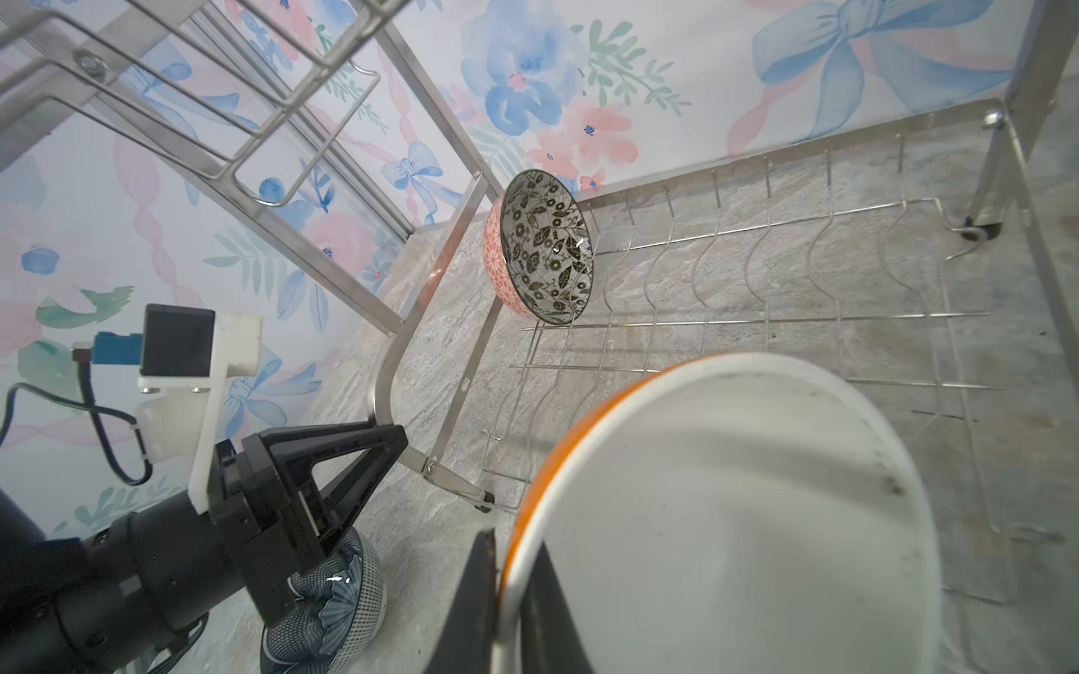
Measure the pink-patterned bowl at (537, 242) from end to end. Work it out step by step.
Real size ≈ 11.3 cm
Endpoints: (538, 170), (538, 318)
Apparent size = 318 − 170 = 148 px
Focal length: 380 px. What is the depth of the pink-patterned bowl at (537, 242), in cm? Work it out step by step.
Distance from the camera = focal length × real size / apparent size = 380 × 11.3 / 148 = 29.0 cm
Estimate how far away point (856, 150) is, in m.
0.31
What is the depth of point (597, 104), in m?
0.43
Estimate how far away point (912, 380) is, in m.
0.22
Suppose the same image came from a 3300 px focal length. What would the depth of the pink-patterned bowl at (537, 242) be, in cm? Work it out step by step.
Distance from the camera = focal length × real size / apparent size = 3300 × 11.3 / 148 = 252.0 cm
